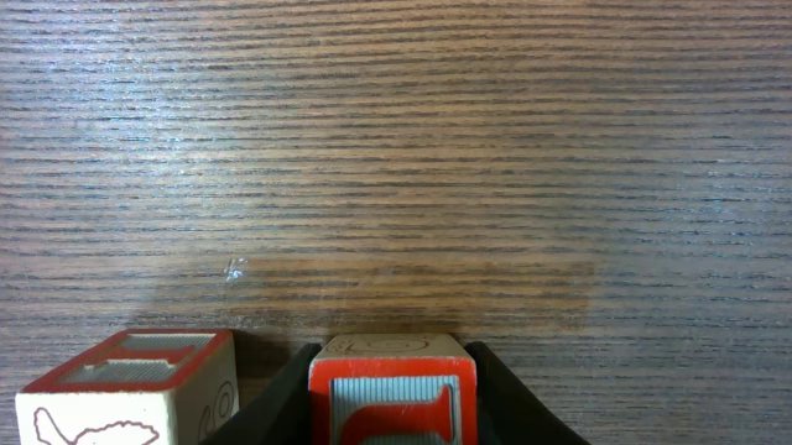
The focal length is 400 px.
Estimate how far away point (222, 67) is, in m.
0.094
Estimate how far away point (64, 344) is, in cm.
10.3
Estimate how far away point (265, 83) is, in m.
0.094
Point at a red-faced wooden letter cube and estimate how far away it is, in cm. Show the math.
Position in the image: (392, 372)
Edge pixels: (308, 389), (477, 389)
Size in pixels = 477 - 308 = 169 px
Actual size ≈ 3.0 cm
Distance = focal length · actual size / size in pixels = 400 · 3.0 / 169 = 7.1 cm
